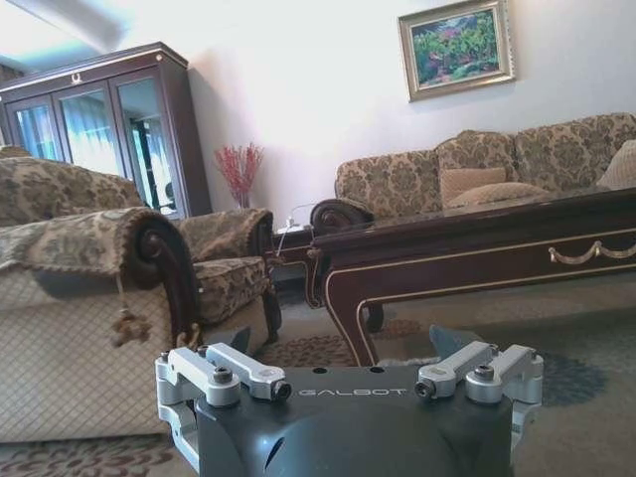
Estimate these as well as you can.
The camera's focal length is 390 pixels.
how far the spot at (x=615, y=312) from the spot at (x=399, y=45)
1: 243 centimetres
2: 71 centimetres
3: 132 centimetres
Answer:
1
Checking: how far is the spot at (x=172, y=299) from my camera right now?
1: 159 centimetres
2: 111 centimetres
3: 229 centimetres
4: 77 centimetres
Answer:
2
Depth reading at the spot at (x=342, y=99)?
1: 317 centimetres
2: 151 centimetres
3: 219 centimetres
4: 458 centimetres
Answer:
1
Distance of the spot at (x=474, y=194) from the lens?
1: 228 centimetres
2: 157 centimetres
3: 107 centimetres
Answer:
1
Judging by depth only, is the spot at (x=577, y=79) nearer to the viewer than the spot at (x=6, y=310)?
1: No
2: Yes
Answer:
1
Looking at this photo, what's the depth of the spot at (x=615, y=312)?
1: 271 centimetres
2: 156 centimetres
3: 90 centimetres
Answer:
2
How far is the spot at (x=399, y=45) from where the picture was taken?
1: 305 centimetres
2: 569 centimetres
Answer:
1
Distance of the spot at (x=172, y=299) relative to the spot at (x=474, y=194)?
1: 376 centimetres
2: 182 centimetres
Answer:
2
